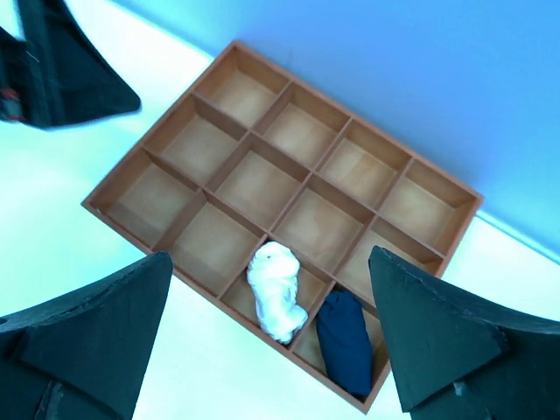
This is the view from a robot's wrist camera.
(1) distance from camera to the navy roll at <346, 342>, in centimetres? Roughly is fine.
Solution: 33 centimeters
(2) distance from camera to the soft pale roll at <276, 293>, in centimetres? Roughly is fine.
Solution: 34 centimeters
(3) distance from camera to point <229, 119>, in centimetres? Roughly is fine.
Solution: 40 centimeters
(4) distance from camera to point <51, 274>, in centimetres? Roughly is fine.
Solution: 37 centimeters
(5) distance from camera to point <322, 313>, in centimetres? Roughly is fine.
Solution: 34 centimeters
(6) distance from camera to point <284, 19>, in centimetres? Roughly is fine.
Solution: 35 centimeters
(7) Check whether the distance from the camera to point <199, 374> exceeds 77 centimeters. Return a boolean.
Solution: false
